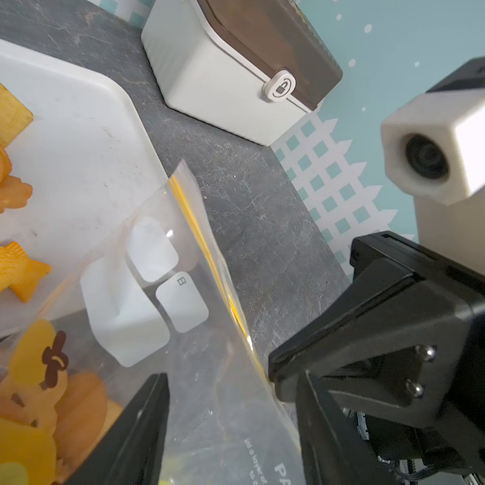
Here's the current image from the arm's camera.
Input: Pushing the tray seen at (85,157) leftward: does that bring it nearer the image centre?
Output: no
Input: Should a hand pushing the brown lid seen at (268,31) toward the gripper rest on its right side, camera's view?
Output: yes
